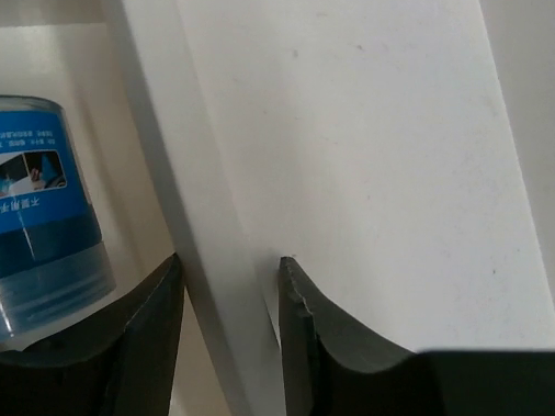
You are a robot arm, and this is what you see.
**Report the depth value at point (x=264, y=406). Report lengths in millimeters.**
137mm

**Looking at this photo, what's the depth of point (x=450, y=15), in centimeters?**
23.2cm

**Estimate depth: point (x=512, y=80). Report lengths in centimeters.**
24.4cm

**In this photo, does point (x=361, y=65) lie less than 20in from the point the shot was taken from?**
yes

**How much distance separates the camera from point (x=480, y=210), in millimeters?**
238mm

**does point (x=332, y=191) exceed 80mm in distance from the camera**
yes

